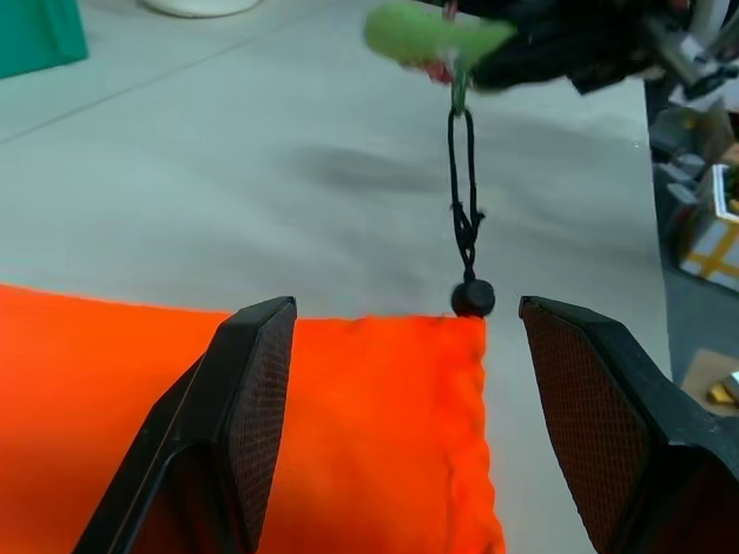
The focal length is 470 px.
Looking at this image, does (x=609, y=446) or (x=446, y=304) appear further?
(x=446, y=304)

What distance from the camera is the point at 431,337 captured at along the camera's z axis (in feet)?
0.61

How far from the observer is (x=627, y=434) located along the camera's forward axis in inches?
2.47

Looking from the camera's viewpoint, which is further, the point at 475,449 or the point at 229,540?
the point at 475,449

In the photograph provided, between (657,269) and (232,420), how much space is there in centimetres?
28.0

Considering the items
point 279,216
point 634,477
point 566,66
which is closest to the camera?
point 634,477

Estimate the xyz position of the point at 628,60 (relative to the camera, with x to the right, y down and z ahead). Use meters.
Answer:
(0.113, -0.094, 0.200)

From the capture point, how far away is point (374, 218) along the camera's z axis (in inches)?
10.34

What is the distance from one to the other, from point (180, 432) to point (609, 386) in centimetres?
6.0

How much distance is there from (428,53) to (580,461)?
0.18 metres

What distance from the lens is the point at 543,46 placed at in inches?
7.68

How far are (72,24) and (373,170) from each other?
268 millimetres

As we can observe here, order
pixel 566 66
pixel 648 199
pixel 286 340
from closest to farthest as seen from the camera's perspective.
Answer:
1. pixel 286 340
2. pixel 566 66
3. pixel 648 199

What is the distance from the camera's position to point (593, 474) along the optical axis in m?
0.07

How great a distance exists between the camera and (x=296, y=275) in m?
0.22

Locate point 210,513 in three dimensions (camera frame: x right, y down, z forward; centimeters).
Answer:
(-2.1, 3.2, 6.1)

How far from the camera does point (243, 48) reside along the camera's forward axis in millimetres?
433

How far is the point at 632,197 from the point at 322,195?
0.22 meters

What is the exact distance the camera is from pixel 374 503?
0.14 metres

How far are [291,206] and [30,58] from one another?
25.4 centimetres

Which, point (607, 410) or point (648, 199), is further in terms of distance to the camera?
point (648, 199)

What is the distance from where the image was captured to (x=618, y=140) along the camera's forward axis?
40.2 centimetres

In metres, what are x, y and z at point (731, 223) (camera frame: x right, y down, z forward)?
(0.910, -0.136, 1.154)
